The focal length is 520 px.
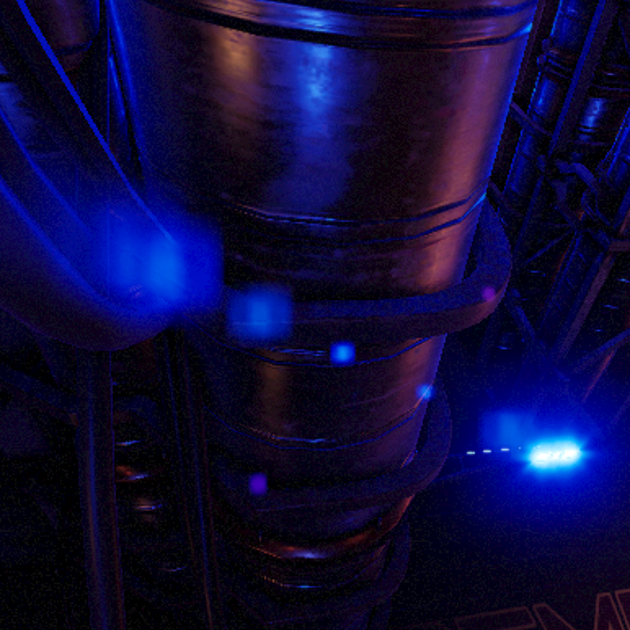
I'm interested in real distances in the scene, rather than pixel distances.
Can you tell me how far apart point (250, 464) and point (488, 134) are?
236 cm

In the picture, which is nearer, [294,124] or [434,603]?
[294,124]

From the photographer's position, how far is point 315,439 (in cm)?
303

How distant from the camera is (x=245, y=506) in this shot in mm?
3228

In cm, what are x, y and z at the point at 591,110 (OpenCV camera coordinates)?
(449, -327, 830)

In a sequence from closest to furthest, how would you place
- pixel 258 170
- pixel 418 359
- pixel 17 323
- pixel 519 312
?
pixel 258 170 < pixel 418 359 < pixel 17 323 < pixel 519 312

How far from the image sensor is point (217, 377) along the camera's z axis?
9.74 feet

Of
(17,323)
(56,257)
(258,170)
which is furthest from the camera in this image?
(17,323)

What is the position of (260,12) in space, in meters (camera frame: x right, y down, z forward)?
(-0.14, -0.88, 1.71)

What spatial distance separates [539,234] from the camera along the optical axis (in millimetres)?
9788

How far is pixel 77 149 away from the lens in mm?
1488

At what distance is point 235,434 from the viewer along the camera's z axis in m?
3.21

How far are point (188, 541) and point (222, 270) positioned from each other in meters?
2.33

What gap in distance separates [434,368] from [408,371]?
441 millimetres

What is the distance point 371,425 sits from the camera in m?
3.04

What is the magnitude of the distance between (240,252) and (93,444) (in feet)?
3.27

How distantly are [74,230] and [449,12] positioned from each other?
62.4 inches

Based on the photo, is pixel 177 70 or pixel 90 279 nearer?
pixel 177 70

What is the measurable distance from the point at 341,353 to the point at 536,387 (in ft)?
23.4

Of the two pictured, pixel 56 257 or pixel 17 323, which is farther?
pixel 17 323

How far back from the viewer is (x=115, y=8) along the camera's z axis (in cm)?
212

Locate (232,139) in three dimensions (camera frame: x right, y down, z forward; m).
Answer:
(-0.27, -0.60, 2.00)

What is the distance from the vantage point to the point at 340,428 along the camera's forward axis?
2972mm
